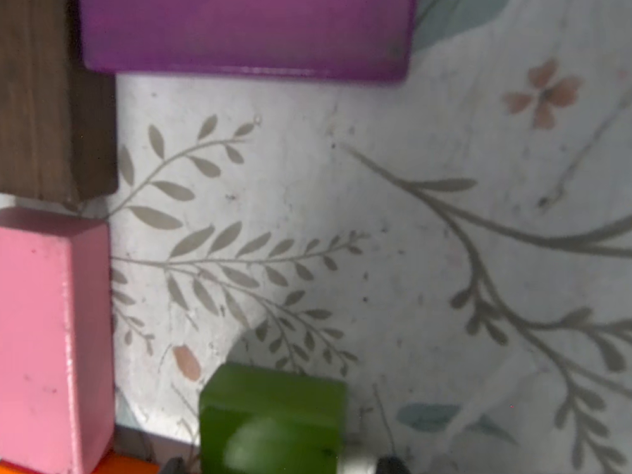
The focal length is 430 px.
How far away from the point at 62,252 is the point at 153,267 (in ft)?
0.07

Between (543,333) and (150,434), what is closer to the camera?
(543,333)

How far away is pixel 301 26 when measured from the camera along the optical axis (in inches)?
2.69

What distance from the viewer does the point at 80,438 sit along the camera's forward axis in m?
0.10

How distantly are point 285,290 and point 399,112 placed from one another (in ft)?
0.14

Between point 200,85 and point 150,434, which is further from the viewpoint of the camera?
point 150,434

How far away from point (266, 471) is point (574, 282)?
0.07 metres

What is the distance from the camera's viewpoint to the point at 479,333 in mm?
89

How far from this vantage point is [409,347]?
9.3 cm

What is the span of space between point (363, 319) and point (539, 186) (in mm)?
41

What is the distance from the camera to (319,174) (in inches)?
3.46

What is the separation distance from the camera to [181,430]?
11.0 centimetres

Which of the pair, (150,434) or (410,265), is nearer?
(410,265)

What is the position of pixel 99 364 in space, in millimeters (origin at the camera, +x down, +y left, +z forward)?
(30, 55, 104)

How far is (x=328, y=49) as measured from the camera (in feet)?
0.23

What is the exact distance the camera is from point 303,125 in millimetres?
86

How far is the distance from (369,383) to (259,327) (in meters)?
0.03

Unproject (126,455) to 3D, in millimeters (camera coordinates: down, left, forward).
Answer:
(57, 53, 115)

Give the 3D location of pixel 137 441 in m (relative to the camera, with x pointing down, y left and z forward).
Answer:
(0.053, 0.050, 0.114)

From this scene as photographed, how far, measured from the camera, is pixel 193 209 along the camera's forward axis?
0.10 m

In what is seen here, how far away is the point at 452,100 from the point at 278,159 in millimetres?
35
